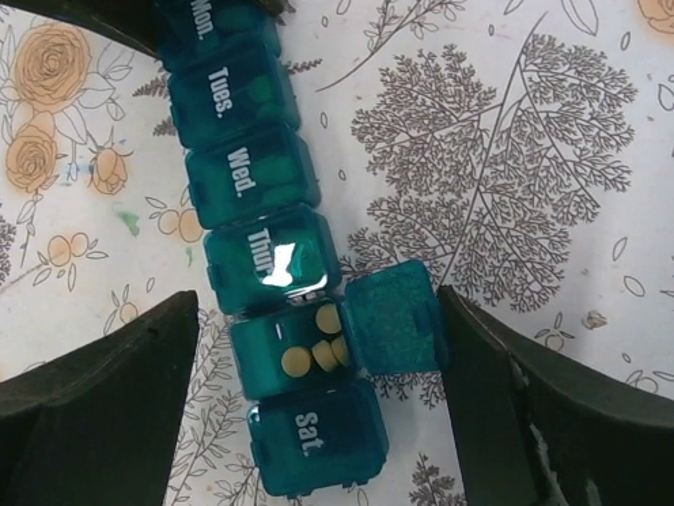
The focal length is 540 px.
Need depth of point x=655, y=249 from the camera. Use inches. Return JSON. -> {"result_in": 6.5}
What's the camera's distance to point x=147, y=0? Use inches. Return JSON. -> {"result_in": 7.3}
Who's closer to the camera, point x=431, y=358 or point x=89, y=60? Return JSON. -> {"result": "point x=431, y=358"}
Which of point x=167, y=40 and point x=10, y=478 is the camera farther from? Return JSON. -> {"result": "point x=167, y=40"}
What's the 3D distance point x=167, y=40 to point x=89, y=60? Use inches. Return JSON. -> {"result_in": 2.2}
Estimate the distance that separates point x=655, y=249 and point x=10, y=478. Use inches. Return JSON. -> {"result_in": 6.8}
